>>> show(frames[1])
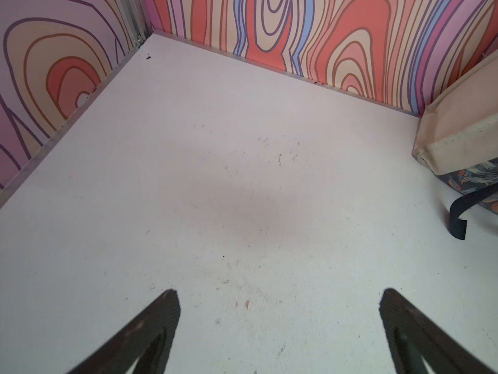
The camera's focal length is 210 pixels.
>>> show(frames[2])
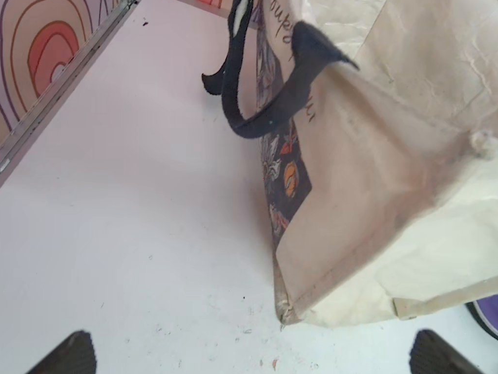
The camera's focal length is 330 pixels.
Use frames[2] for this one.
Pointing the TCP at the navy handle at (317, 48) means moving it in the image up.
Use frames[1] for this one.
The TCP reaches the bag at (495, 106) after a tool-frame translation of 323 mm to the right, 45 mm up and 260 mm forward.
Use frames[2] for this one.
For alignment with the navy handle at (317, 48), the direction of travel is right.
